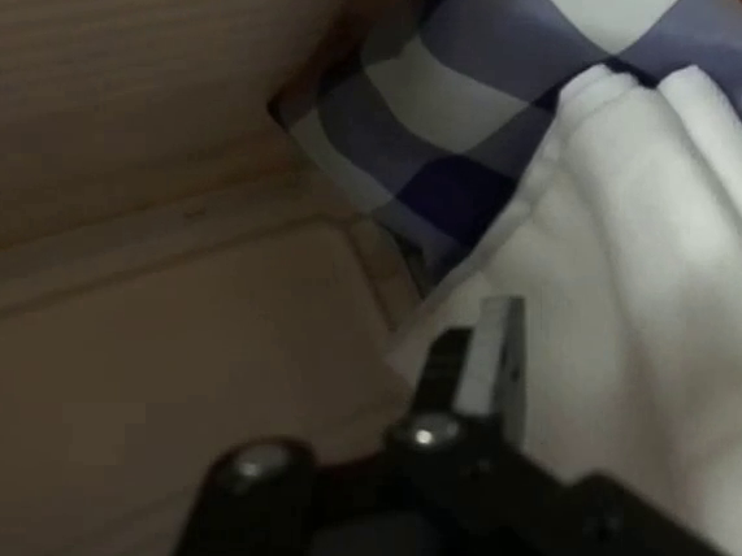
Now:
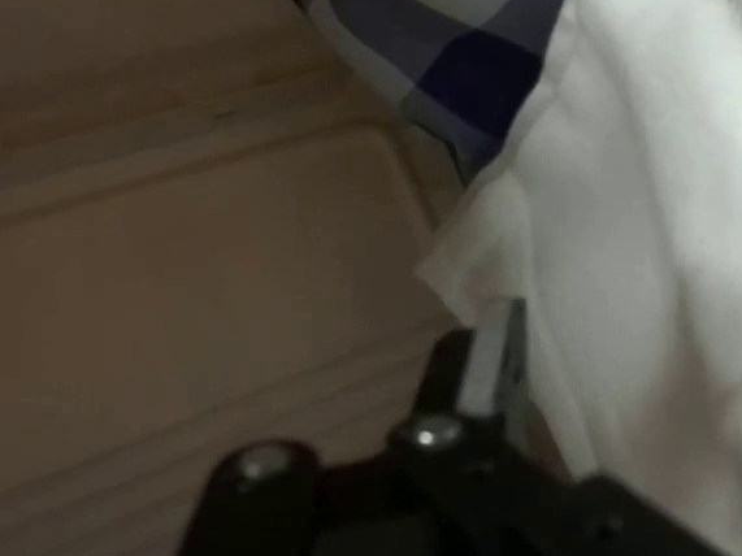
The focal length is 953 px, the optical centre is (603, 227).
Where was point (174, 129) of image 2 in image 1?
[144, 227]
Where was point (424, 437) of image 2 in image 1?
on the gripper
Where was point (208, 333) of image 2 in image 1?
[182, 420]
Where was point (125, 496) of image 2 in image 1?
out of view
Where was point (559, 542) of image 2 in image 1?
on the gripper
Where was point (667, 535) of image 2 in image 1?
on the gripper
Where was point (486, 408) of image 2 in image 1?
on the gripper
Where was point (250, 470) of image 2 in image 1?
on the gripper
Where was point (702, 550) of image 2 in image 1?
on the gripper
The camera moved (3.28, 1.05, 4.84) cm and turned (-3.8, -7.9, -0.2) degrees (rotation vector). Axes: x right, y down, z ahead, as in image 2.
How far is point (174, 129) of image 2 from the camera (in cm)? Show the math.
Same point in image 1: (144, 227)
Lens distortion: small
Corrected for the turn = (144, 227) rotated by (3.8, 7.9, 0.2) degrees = (296, 164)
Disparity in x = 296 - 174 = 122 px
Pixels from centre = 296 - 603 = -307 px
Depth = (focal length × move right - pixels from centre × move ahead) / disparity = (953 × 3.28 - (-307) × 4.84) / 122 = (3125.84 - (-1485.88)) / 122 = 4611.72 / 122 = 37.8 cm
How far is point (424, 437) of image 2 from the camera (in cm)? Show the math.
Same point in image 1: it moves with the camera, so can't triangulate
Depth ≈ 11.2 cm
